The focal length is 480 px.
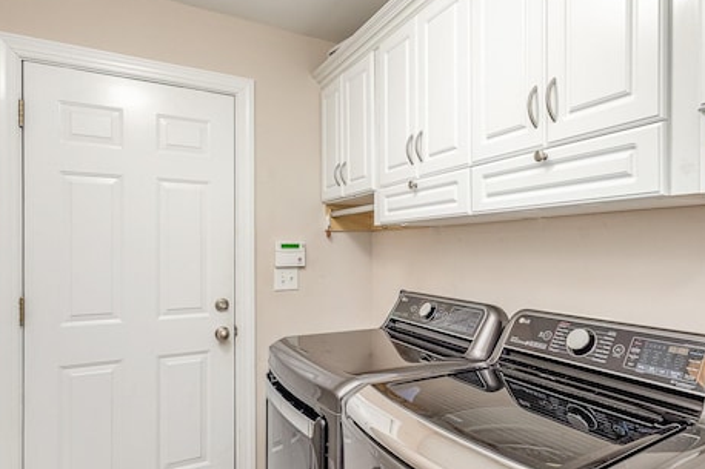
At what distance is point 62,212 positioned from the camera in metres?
2.21

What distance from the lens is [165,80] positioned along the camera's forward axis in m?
2.39

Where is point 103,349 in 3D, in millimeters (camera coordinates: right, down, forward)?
(-1094, 520, 2255)

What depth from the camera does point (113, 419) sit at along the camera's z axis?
2.26 m

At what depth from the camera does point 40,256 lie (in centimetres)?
218

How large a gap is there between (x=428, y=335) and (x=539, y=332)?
0.55 meters

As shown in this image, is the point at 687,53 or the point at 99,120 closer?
the point at 687,53

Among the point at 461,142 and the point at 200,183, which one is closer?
the point at 461,142

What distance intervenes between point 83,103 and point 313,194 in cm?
110

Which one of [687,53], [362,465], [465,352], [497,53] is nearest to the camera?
[687,53]

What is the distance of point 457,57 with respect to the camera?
1525mm

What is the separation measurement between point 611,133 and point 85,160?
213cm

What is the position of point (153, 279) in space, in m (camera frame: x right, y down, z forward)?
(-0.91, 0.21, 2.34)

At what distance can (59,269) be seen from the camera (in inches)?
86.7

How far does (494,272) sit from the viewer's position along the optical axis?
71.9 inches

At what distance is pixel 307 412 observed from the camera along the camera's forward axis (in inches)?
56.4

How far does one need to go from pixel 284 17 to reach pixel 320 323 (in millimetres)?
1592

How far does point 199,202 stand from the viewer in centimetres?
244

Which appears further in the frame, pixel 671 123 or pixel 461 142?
pixel 461 142

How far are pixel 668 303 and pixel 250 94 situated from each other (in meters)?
2.11

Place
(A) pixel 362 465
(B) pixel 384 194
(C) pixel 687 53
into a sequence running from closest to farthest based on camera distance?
(C) pixel 687 53, (A) pixel 362 465, (B) pixel 384 194

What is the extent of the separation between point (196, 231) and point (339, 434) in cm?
149

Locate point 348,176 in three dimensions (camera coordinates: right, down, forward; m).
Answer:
(-0.01, -0.28, 2.33)
